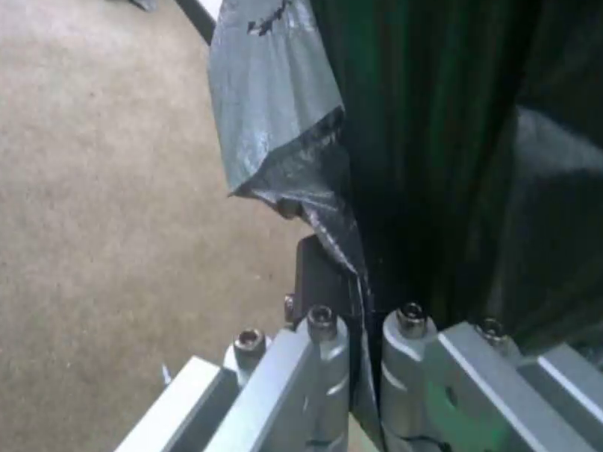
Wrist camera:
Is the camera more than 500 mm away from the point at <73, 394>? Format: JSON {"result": false}
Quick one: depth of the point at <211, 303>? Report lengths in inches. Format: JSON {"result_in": 19.0}
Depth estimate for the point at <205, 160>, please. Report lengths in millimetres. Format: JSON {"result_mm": 665}
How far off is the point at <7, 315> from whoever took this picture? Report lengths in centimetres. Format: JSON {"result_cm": 37.7}
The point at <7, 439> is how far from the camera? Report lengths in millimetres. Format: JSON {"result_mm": 317}
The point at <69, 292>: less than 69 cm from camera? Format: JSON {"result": true}
